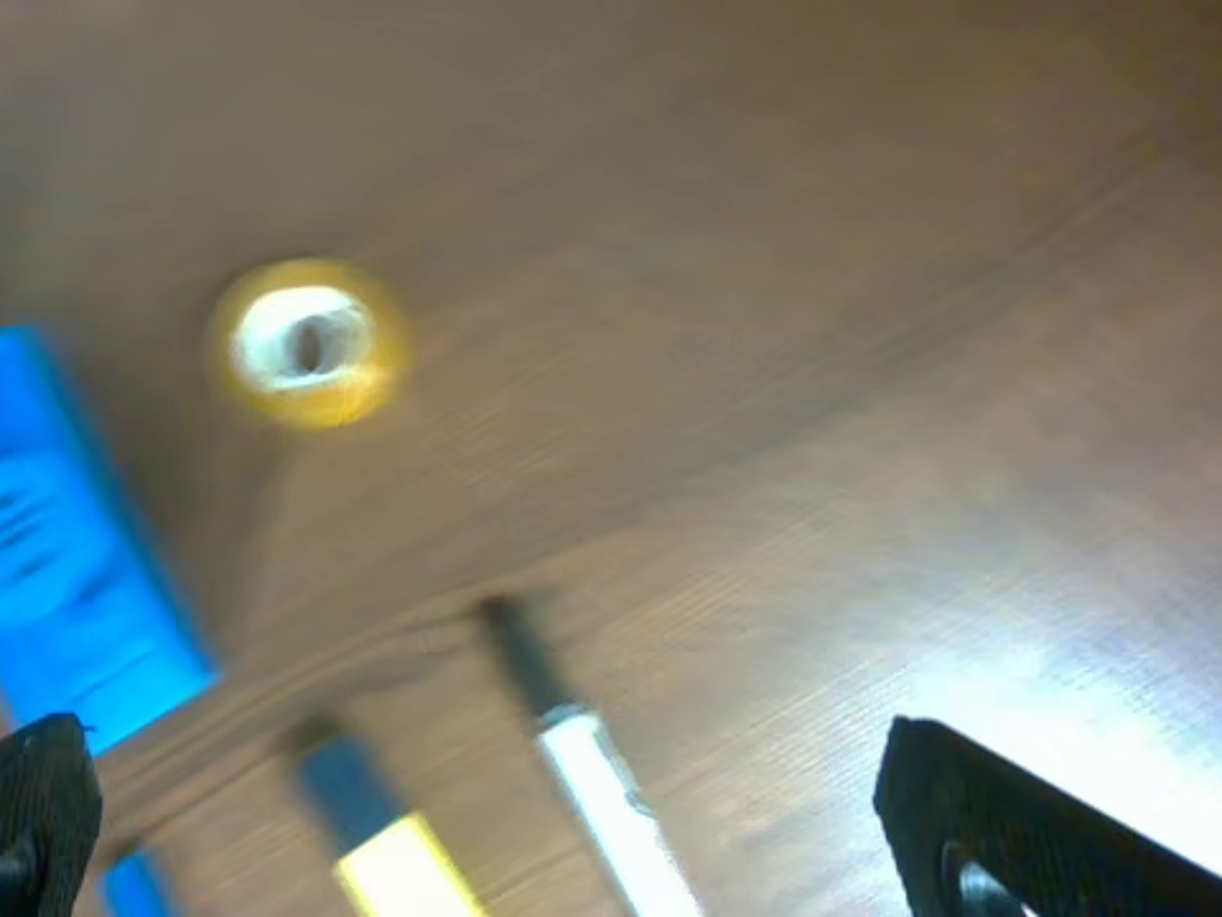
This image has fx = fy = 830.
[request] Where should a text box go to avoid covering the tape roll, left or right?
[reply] right
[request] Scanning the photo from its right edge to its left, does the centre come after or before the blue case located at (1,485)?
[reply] before
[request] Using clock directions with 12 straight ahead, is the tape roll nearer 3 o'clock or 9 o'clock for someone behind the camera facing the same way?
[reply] 9 o'clock
